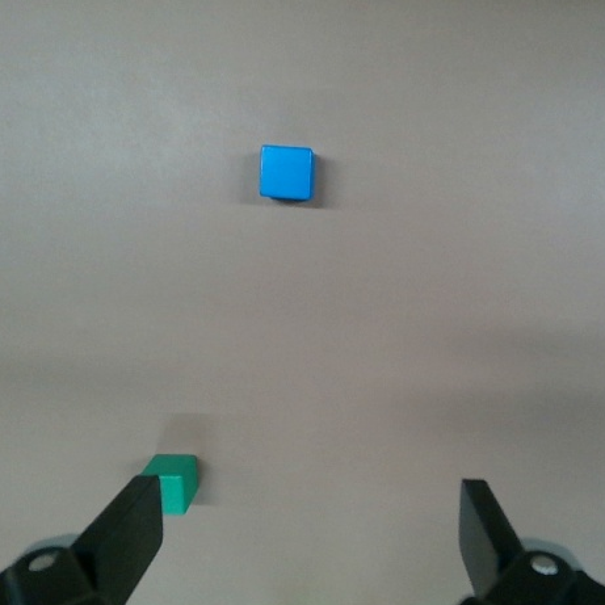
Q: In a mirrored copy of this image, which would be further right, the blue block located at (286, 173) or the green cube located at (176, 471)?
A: the green cube
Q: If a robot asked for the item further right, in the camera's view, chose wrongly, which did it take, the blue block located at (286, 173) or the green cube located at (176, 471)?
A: the green cube
